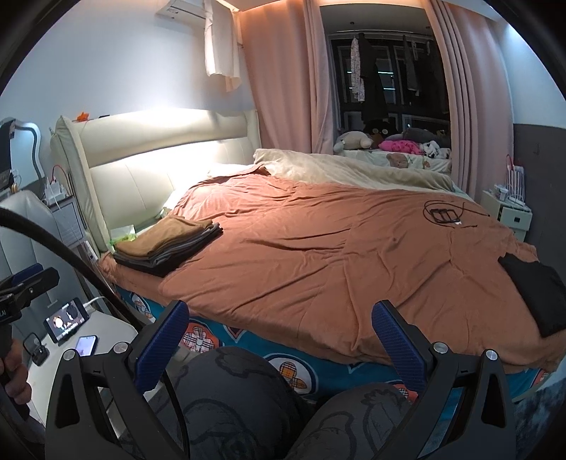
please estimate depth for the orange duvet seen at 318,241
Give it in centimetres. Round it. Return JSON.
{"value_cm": 67}
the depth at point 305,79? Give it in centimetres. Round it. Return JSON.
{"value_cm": 159}
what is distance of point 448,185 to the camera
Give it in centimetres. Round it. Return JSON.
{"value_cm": 107}
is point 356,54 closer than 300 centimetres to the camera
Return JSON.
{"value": true}
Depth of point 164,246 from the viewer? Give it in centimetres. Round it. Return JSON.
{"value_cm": 63}
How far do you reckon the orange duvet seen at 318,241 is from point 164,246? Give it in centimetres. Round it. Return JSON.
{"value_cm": 47}
